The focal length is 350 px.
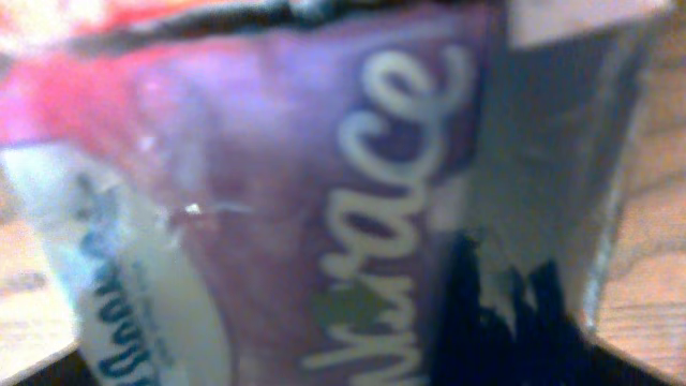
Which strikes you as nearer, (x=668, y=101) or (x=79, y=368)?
(x=79, y=368)

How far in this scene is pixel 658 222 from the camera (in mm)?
98

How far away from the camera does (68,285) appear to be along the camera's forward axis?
0.115m

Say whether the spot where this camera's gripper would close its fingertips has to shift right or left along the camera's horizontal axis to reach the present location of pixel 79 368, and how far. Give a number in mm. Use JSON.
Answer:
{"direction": "left", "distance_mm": 40}

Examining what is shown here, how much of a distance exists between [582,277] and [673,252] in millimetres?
25

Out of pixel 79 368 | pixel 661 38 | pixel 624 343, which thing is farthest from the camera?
pixel 624 343

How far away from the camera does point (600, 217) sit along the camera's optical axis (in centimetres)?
9.8

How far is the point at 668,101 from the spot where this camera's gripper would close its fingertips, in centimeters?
10.0

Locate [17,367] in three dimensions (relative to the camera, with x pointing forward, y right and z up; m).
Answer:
(0.129, -0.120, -0.065)

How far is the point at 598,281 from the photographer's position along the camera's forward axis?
0.105m

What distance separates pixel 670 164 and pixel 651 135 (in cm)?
1.1

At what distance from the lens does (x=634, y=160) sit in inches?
3.59

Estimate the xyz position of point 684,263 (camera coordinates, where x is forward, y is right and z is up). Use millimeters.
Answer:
(102, 102, -21)

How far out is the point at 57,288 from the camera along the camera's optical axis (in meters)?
0.115

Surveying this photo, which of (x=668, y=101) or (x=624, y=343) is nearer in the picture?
(x=668, y=101)

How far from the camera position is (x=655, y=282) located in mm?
105

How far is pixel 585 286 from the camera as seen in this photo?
10.6cm

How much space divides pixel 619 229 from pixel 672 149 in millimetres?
25

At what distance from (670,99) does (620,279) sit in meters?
0.053

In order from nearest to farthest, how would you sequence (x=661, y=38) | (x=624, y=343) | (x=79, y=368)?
(x=79, y=368) < (x=661, y=38) < (x=624, y=343)

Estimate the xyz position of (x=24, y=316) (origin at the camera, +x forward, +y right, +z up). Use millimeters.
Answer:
(120, -110, -44)

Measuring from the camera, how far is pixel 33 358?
4.99 inches

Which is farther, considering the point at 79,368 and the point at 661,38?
the point at 661,38

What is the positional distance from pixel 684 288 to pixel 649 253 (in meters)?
0.018

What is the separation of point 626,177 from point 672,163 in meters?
0.011

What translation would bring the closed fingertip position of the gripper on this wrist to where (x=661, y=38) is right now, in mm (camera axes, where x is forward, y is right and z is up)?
(-14, 75, 71)

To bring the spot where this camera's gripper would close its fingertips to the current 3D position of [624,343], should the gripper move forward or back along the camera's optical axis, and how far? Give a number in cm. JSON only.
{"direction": "forward", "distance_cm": 1.9}
